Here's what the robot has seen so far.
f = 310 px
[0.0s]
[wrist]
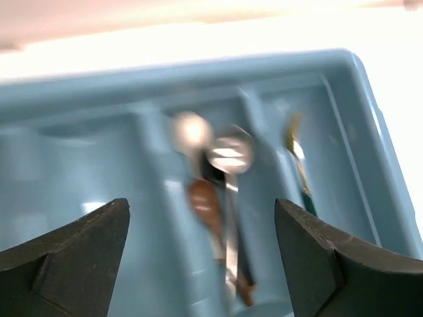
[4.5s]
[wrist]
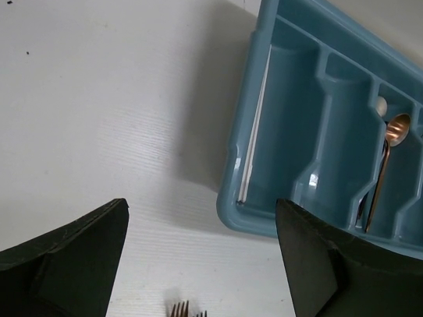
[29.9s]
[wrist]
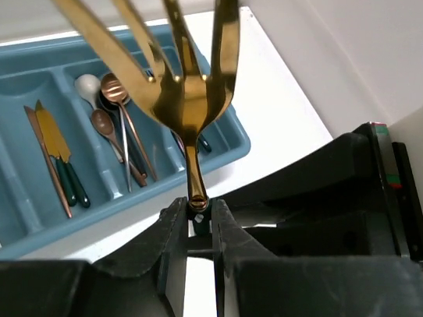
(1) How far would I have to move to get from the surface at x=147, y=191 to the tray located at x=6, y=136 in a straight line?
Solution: 0.231m
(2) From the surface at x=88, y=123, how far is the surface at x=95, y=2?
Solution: 0.269m
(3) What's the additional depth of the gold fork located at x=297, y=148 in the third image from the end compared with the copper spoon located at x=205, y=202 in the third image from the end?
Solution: 0.073m
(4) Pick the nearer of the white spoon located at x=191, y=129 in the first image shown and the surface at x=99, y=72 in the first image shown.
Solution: the surface at x=99, y=72 in the first image shown
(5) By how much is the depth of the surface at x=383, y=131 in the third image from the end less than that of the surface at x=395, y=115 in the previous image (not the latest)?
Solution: 0.155m
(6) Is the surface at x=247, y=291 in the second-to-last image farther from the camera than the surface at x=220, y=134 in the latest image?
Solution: no
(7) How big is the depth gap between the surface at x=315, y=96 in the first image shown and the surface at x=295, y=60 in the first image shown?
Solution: 0.063m
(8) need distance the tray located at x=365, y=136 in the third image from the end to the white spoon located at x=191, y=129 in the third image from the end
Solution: 0.205m
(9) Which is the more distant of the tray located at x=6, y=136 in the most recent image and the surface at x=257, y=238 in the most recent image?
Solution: the tray located at x=6, y=136 in the most recent image
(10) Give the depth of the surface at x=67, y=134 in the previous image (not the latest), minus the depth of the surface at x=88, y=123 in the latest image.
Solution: -0.148m
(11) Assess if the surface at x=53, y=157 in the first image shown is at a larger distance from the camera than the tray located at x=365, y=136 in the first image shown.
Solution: no
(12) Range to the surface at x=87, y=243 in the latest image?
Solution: 0.482m
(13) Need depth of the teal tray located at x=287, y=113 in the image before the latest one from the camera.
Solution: 0.444m
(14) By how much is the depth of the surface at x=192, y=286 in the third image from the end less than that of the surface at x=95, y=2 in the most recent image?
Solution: 0.314m
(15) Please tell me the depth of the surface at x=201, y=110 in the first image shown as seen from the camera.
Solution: 0.350m
